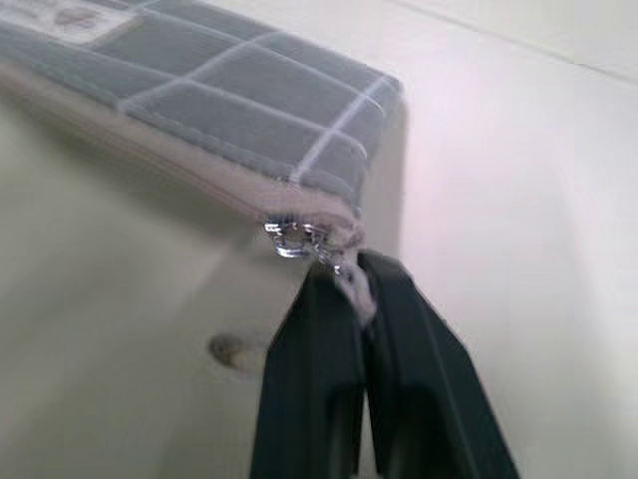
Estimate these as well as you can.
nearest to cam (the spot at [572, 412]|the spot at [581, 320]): The spot at [572, 412]
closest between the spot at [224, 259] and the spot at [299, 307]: The spot at [299, 307]
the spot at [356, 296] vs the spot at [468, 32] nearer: The spot at [356, 296]
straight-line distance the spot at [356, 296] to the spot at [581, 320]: 0.12 meters
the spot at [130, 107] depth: 0.09 meters
